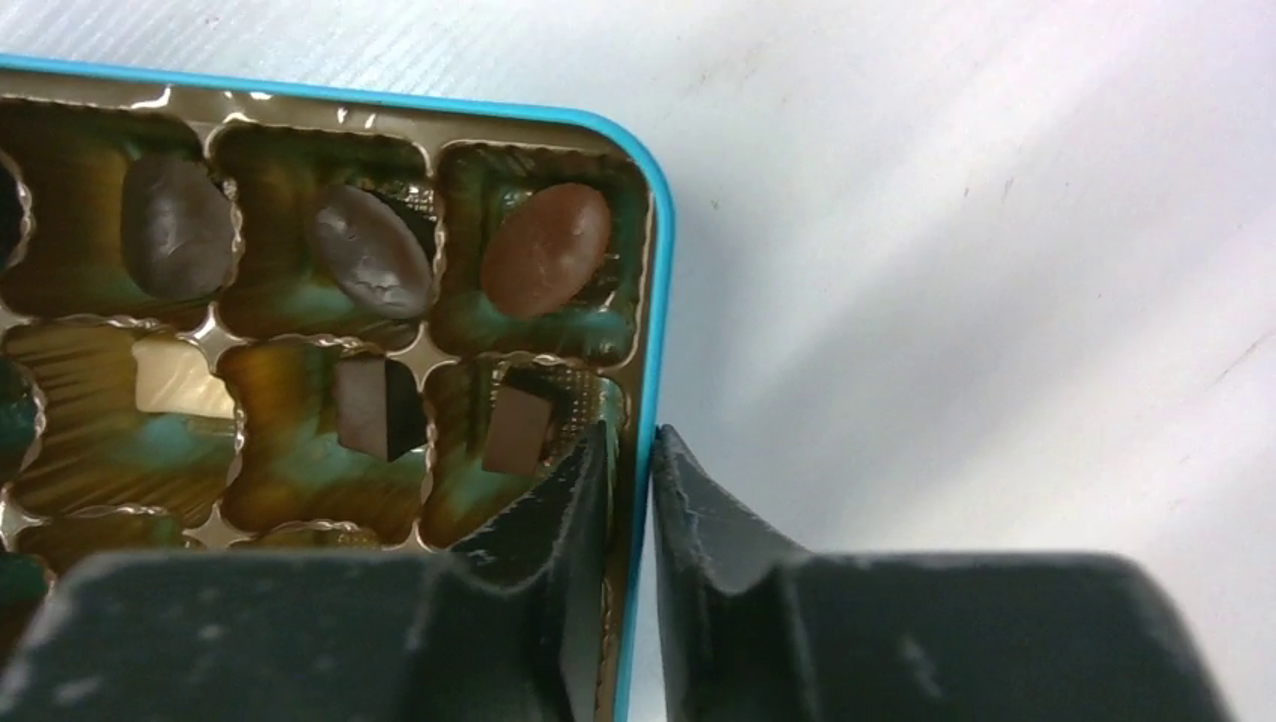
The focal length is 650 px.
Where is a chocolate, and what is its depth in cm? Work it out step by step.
Pixel: (546, 247)
Edge pixels: (500, 310), (593, 189)
Apparent size = sqrt((593 - 500)**2 + (310 - 189)**2) = 153 px
True size ~ 3.3 cm
Depth = focal length * true size / apparent size = 650 * 3.3 / 153 = 14.0 cm
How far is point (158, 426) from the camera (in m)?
0.152
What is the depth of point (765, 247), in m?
0.177
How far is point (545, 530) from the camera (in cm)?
8.6
